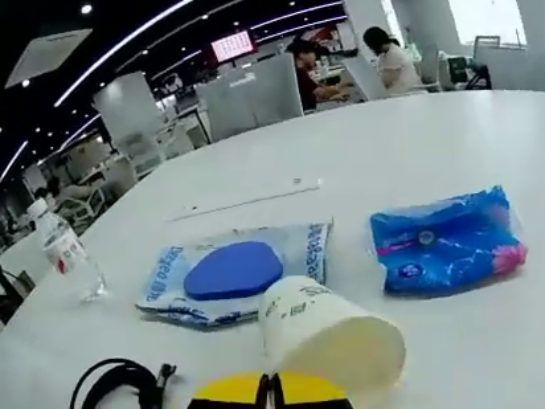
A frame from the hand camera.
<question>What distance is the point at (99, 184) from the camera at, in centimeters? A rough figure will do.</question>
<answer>Around 354 centimeters.</answer>
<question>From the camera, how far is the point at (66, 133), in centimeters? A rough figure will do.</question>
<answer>Around 477 centimeters.</answer>
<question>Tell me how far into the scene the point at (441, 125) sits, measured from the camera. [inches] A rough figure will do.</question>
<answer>Roughly 21 inches from the viewpoint.</answer>
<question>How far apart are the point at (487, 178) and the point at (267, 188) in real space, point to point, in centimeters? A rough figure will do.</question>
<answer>approx 36 centimeters</answer>
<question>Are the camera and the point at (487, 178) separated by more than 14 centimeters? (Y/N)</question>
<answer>Y</answer>
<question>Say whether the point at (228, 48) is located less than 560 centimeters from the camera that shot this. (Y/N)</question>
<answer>Y</answer>
